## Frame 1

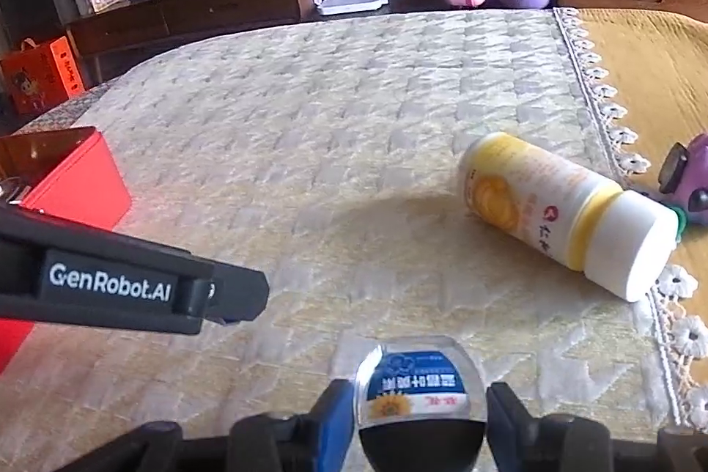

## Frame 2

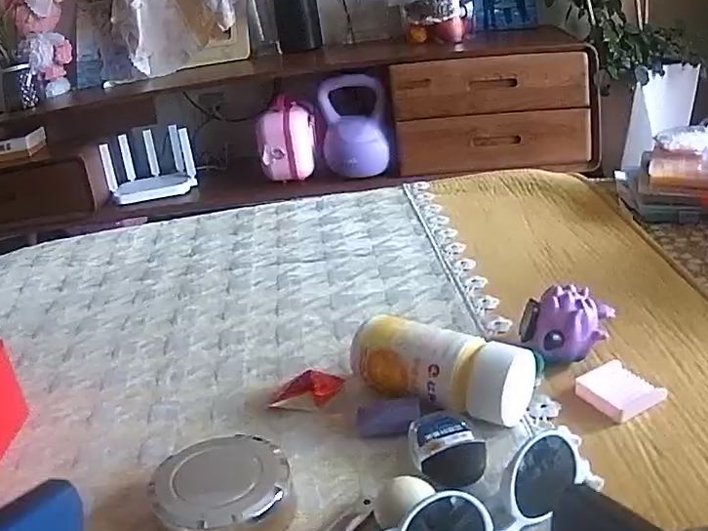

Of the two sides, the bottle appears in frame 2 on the right.
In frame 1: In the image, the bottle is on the right.
